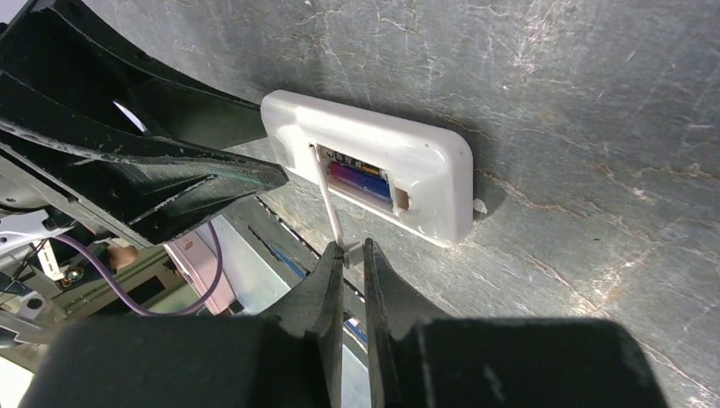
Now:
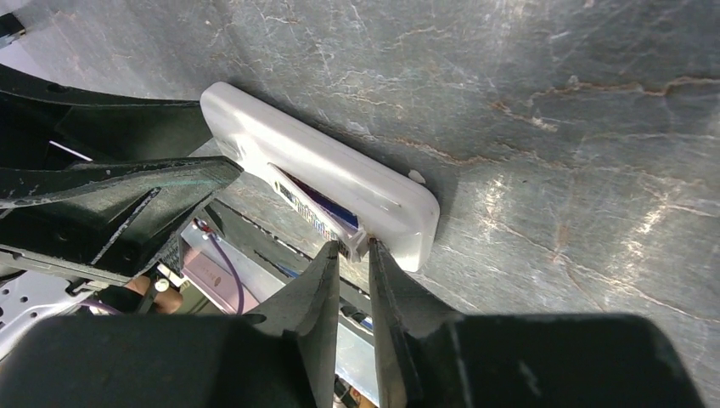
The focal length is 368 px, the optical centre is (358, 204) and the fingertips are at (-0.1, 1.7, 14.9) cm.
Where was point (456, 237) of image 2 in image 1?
[495, 269]
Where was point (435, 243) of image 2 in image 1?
[469, 269]
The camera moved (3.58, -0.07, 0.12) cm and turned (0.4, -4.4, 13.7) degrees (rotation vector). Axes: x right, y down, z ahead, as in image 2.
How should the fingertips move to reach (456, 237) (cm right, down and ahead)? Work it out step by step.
Same point in image 1: (495, 269)
Lens distortion: small
Corrected for the turn = (495, 269) rotated by (-0.4, 4.4, -13.7) degrees = (540, 235)
Disparity in x = 540 - 456 = 84 px
Pixels from centre = 540 - 358 = 182 px
Depth = (focal length * move right - pixels from centre * move ahead) / disparity = (368 * 3.58 - 182 * 0.12) / 84 = (1317.44 - 21.84) / 84 = 1295.6 / 84 = 15.4 cm
Right of the camera = (x - centre x) * depth / focal length = (456 - 358) * 15.4 / 368 = 4.1 cm
Down from the camera = (y - centre y) * depth / focal length = (237 - 204) * 15.4 / 368 = 1.4 cm
From the fingertips = (right, down, depth) - fingertips = (4.1, 1.4, 15.4) - (-0.1, 1.7, 14.9) = (4.2, -0.3, 0.5) cm
Between the fingers? maybe
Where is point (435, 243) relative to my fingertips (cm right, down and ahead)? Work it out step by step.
Same point in image 1: (469, 269)
Lens distortion: small
Corrected for the turn = (469, 269) rotated by (-0.4, 4.4, -13.7) degrees = (514, 241)
Disparity in x = 514 - 435 = 79 px
Pixels from centre = 514 - 358 = 156 px
Depth = (focal length * move right - pixels from centre * move ahead) / disparity = (368 * 3.58 - 156 * 0.12) / 79 = (1317.44 - 18.72) / 79 = 1298.72 / 79 = 16.4 cm
Right of the camera = (x - centre x) * depth / focal length = (435 - 358) * 16.4 / 368 = 3.4 cm
Down from the camera = (y - centre y) * depth / focal length = (243 - 204) * 16.4 / 368 = 1.7 cm
From the fingertips = (right, down, depth) - fingertips = (3.4, 1.7, 16.4) - (-0.1, 1.7, 14.9) = (3.5, 0.0, 1.5) cm
Between the fingers? maybe
